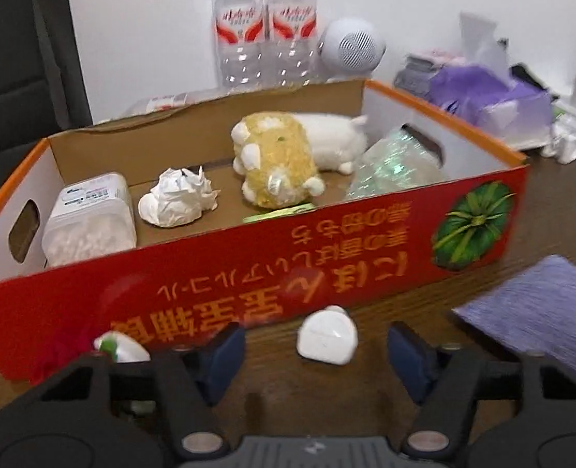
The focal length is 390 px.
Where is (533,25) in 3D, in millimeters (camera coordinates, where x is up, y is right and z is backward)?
(377, 430, -511)

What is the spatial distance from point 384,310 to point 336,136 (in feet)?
0.565

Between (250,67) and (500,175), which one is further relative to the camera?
(250,67)

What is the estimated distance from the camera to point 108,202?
24.3 centimetres

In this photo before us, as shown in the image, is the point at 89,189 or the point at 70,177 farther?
the point at 70,177

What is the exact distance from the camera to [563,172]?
1.084ft

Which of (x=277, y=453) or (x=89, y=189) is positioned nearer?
(x=277, y=453)

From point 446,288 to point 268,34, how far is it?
0.353m

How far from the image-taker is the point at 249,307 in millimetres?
183

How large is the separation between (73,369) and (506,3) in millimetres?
713

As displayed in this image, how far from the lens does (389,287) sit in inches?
8.07

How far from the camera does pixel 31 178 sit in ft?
0.862

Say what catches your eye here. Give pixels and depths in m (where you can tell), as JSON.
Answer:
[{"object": "shiny clear packet", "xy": [397, 167]}, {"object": "round white speaker", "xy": [353, 51], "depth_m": 0.425}, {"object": "small white case", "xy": [327, 342], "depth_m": 0.175}, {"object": "red cardboard box", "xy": [371, 261], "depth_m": 0.189}]

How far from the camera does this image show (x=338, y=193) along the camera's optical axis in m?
0.309

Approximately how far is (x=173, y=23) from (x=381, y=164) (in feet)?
1.150

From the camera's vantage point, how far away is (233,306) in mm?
180

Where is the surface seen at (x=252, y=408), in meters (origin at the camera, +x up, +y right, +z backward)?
(-0.078, -0.017, -0.161)

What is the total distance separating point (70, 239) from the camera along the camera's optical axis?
0.228 metres
